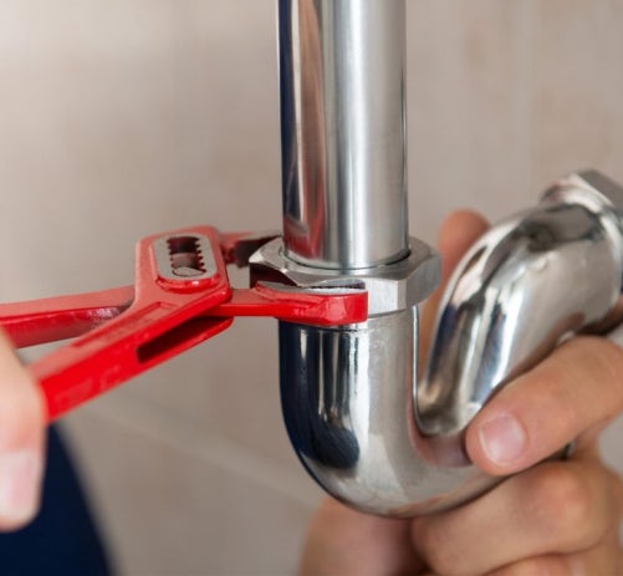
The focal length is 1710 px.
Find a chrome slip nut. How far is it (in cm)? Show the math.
Location: (376, 280)
Edges: (251, 268), (438, 283)
Size in pixels = √((438 − 251)² + (283 − 268)²) = 188 px
Actual size ≈ 4.8 cm
Distance = focal length × actual size ÷ size in pixels = 1710 × 4.8 ÷ 188 = 43.7 cm
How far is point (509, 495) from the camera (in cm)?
51.9
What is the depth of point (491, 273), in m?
0.482
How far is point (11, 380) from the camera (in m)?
0.361
